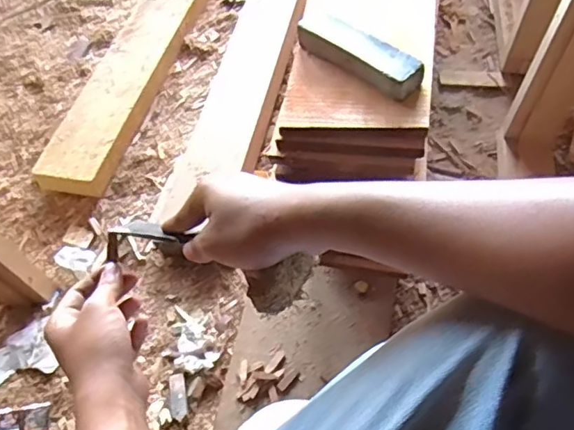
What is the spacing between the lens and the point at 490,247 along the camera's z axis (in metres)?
0.271

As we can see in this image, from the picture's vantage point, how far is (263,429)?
448 mm

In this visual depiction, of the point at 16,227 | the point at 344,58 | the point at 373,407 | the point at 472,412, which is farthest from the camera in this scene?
the point at 16,227

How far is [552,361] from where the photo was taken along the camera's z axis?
258 mm

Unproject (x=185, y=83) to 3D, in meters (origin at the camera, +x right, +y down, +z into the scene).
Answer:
(-0.260, -0.335, 1.475)

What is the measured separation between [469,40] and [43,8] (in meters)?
1.171

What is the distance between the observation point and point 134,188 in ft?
4.259

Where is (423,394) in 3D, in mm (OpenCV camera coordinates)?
(71, 93, 281)

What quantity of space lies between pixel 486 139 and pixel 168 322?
817mm

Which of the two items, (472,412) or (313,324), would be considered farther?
(313,324)

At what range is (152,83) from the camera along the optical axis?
1449mm

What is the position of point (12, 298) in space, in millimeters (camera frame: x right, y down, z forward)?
(-538, 166, 1113)

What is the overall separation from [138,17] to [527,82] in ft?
3.347

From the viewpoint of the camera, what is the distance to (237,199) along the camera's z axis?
0.365m

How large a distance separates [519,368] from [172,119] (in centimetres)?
125.5

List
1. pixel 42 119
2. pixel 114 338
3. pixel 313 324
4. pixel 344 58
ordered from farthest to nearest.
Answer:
pixel 42 119, pixel 313 324, pixel 344 58, pixel 114 338

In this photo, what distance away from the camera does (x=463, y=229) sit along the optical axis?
27.9 cm

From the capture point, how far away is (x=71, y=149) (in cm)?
127.8

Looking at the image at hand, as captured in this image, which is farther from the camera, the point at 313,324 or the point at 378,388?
the point at 313,324

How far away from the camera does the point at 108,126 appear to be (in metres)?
1.308

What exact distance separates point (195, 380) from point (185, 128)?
2.141 feet

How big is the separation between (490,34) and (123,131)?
0.963 meters

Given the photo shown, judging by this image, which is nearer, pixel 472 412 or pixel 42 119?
pixel 472 412
